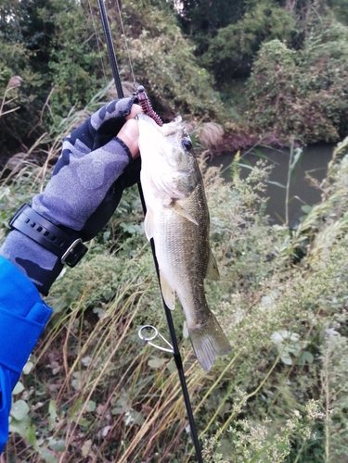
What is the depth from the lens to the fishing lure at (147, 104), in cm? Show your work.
Opposite edges: (138, 85), (161, 126)
Actual span parallel to the image plane ≈ 4.9 cm
Apparent span = √((161 − 138)² + (126 − 85)²) = 47 px
Focal length ≈ 360 px
Distance from the camera = focal length × actual span ÷ apparent span = 360 × 4.9 ÷ 47 = 37.5 cm
